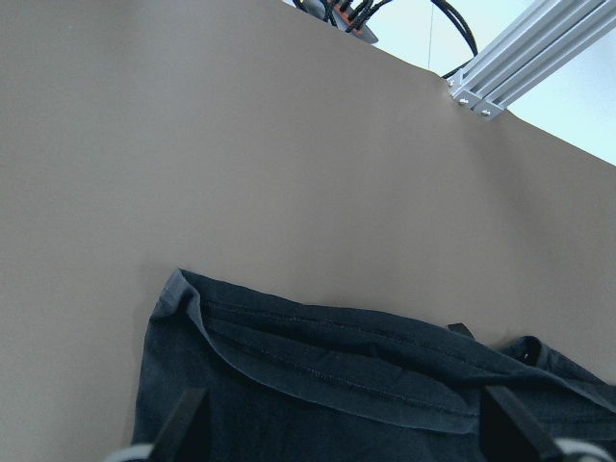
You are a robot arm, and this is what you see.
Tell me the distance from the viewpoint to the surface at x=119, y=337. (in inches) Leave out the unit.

11.3

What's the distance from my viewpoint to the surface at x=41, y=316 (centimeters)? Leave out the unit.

27.4

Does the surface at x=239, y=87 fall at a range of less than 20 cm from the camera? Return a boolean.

false

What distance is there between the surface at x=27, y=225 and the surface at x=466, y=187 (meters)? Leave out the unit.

0.406

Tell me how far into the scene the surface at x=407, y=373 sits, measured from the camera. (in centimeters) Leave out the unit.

36.2

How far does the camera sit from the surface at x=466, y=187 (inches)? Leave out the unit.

19.1

